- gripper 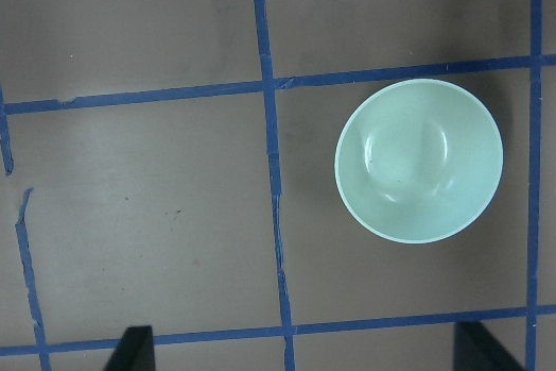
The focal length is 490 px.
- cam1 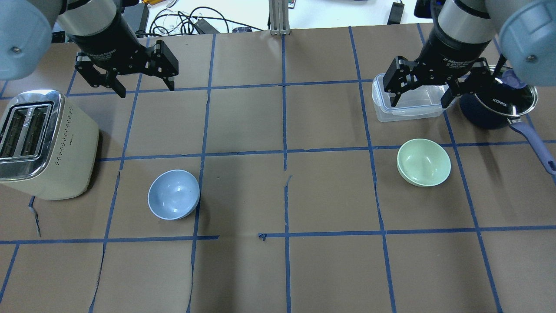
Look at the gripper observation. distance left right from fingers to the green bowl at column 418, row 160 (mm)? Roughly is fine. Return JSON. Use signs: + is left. {"left_mm": -128}
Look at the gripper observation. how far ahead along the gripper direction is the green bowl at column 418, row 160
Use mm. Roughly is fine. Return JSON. {"answer_mm": 295}
